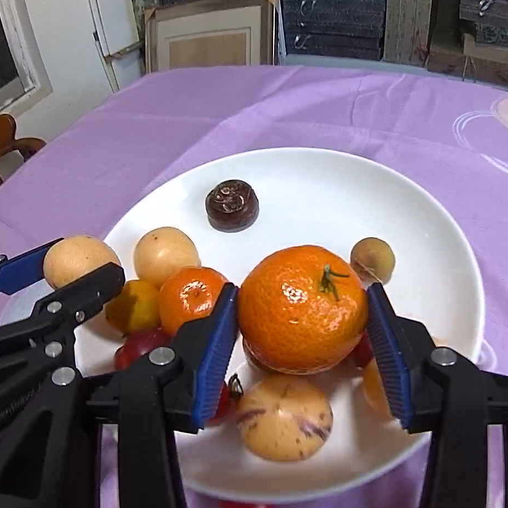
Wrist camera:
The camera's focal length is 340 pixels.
**Question:** Suppose someone exchanges the positions of the dark brown fruit @ 231,204 and the red tomato @ 142,341; where would the red tomato @ 142,341 sit relative to the dark brown fruit @ 231,204 in the photo, right or left?
A: left
B: right
**Answer:** B

**Question:** From the camera's view, which of right or left makes the statement 'the red tomato @ 142,341 lies to the ___ of the dark brown fruit @ 231,204' untrue?
A: right
B: left
**Answer:** A

**Question:** Scanning the photo from top to bottom, which of the dark brown fruit @ 231,204 or the red tomato @ 142,341 would you reach last?
A: the dark brown fruit
B: the red tomato
**Answer:** B

**Question:** Scanning this photo from bottom to top, which of the dark brown fruit @ 231,204 or the red tomato @ 142,341 do you reach last?
A: the red tomato
B: the dark brown fruit
**Answer:** B

